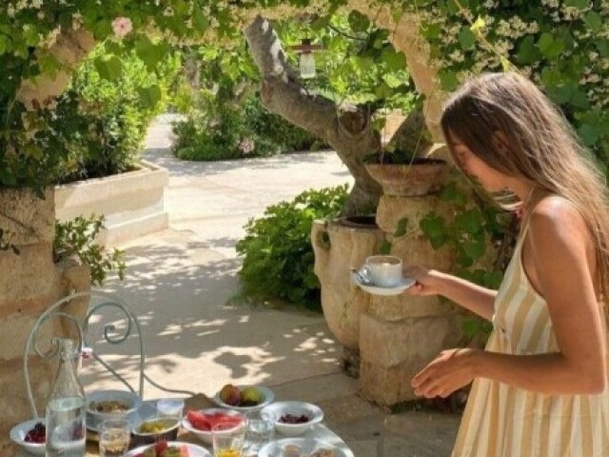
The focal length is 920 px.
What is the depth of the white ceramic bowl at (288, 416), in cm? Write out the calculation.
Endpoints: (260, 414), (324, 414)
Physical span ≈ 16.7 cm
Span in pixels = 324 − 260 = 64 px
Distance = focal length × physical span / span in pixels = 920 × 16.7 / 64 = 240.1 cm
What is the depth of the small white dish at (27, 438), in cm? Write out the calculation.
Endpoints: (36, 419), (36, 456)
Physical span ≈ 9.1 cm
Span in pixels = 456 − 419 = 37 px
Distance = focal length × physical span / span in pixels = 920 × 9.1 / 37 = 226.3 cm
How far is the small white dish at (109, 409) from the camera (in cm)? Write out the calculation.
Endpoints: (86, 421), (141, 400)
Physical span ≈ 15.8 cm
Span in pixels = √((141 − 86)² + (421 − 400)²) = 59 px
Distance = focal length × physical span / span in pixels = 920 × 15.8 / 59 = 246.4 cm
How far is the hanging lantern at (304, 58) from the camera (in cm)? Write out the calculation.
Endpoints: (306, 38), (306, 79)
Physical span ≈ 23.5 cm
Span in pixels = 79 − 38 = 41 px
Distance = focal length × physical span / span in pixels = 920 × 23.5 / 41 = 527.3 cm
